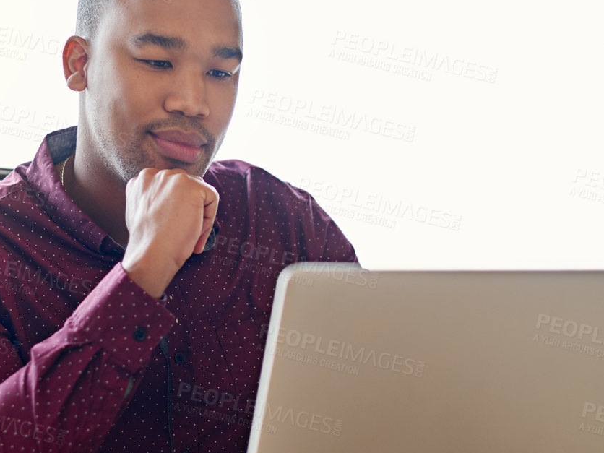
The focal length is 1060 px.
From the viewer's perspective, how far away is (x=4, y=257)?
1335 millimetres

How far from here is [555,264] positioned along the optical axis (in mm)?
2767

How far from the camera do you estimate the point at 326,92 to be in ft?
8.15

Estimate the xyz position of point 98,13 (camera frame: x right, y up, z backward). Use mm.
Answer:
(-290, 303, -1528)

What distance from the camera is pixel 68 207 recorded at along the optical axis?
55.4 inches

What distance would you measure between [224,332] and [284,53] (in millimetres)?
1193

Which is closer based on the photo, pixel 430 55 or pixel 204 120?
pixel 204 120

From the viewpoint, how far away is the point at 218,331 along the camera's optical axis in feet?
4.73

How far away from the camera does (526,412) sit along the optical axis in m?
0.84

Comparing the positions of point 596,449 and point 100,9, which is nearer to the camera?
point 596,449

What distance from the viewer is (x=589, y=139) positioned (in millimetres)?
2702

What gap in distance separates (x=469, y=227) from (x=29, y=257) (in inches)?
57.2

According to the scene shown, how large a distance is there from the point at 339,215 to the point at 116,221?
91 centimetres

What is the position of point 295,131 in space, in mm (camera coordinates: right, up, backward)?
(-16, 216, -2450)

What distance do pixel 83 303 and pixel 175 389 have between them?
34cm

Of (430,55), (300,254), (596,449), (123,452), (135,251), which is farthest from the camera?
(430,55)

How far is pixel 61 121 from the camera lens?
2.28 meters

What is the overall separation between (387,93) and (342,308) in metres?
1.85

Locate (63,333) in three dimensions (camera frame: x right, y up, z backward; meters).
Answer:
(-0.23, -0.11, -1.04)

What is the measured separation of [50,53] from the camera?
227cm

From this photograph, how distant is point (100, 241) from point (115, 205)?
6.3 inches

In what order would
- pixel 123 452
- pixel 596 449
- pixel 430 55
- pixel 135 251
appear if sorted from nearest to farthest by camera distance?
pixel 596 449, pixel 135 251, pixel 123 452, pixel 430 55

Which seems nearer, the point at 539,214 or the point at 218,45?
the point at 218,45
